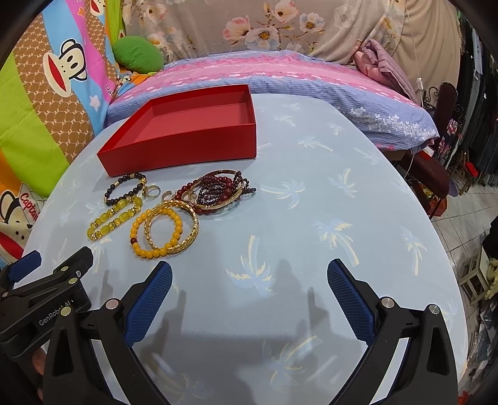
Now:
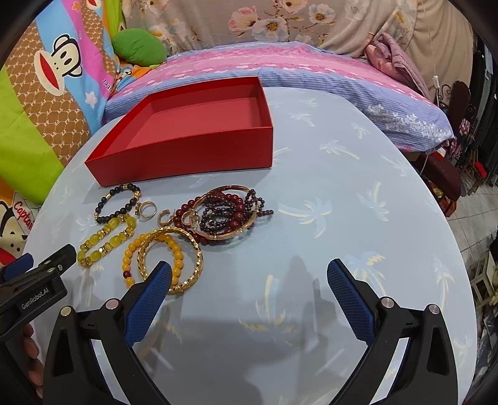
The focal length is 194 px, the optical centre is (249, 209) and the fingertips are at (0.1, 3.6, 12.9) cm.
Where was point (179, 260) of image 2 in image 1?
[179, 226]
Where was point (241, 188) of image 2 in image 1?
[230, 172]
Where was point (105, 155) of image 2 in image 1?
[115, 148]
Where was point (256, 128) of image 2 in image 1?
[242, 124]
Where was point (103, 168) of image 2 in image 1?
[113, 159]
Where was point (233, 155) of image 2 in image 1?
[224, 147]
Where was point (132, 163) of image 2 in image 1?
[138, 155]
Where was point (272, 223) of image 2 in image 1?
[255, 198]
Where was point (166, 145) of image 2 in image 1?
[169, 139]
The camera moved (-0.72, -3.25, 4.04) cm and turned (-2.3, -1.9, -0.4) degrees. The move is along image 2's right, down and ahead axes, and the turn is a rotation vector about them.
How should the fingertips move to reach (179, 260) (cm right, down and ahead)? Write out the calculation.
Same point in image 1: (179, 226)
Lens distortion: too large to triangulate
Depth by eye ≈ 14.5 cm
Right of the camera ≈ -5.7 cm
Down from the camera ≈ 4.1 cm
From the fingertips = (right, down, depth) - fingertips = (-5.7, 4.1, 14.5) - (0.1, 3.6, 12.9) = (-5.8, 0.5, 1.6) cm
Between the fingers? no
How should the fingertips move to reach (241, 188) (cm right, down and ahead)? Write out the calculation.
Same point in image 1: (230, 172)
Lens distortion: small
With the camera's turn undone = (230, 172) rotated by (2.3, 1.9, 0.4) degrees = (237, 164)
Parallax in y = 164 - 188 = -24 px
Pixels from centre = 164 - 209 = -45 px
Depth = (focal length × move down - pixels from centre × move ahead) / parallax = (194 × (-3.25) - (-45) × 4.04) / (-24) = (-630.5 - (-181.8)) / (-24) = -448.7 / (-24) = 18.7 cm
Right of the camera = (x - centre x) × depth / focal length = (241 - 249) × 18.7 / 194 = -0.8 cm
Down from the camera = (y - centre y) × depth / focal length = (188 - 209) × 18.7 / 194 = -2.0 cm
From the fingertips = (right, down, depth) - fingertips = (-0.8, -2.0, 18.7) - (0.1, 3.6, 12.9) = (-0.9, -5.6, 5.8) cm
Between the fingers? no
